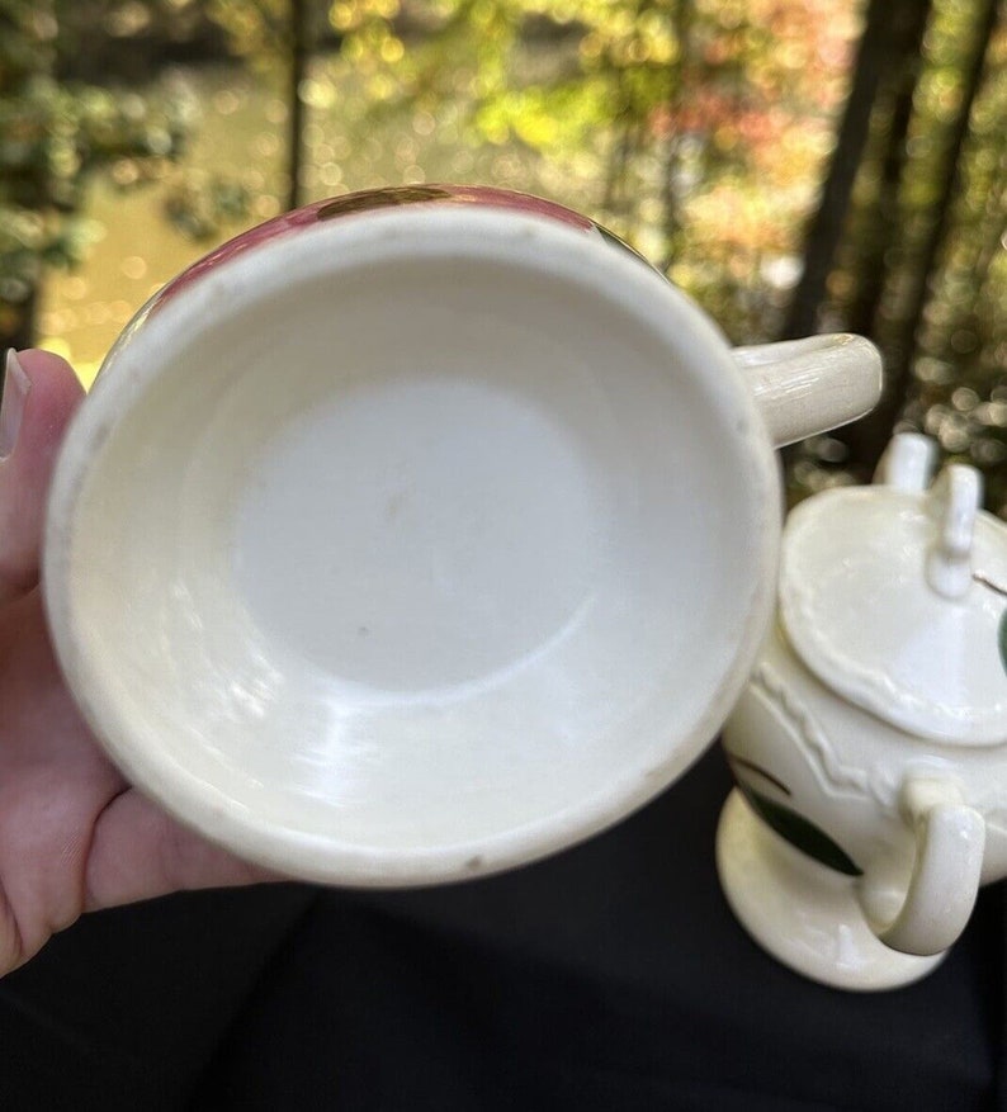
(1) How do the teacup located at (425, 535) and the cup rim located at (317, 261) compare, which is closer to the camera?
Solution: the cup rim
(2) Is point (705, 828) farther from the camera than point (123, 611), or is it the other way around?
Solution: point (705, 828)
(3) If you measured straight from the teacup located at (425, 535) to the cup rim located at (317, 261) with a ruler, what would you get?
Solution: about 0.041 m
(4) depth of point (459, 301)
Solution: about 0.182 m
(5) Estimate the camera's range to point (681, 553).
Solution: about 0.191 m
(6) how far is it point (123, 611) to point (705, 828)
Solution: about 0.129 m
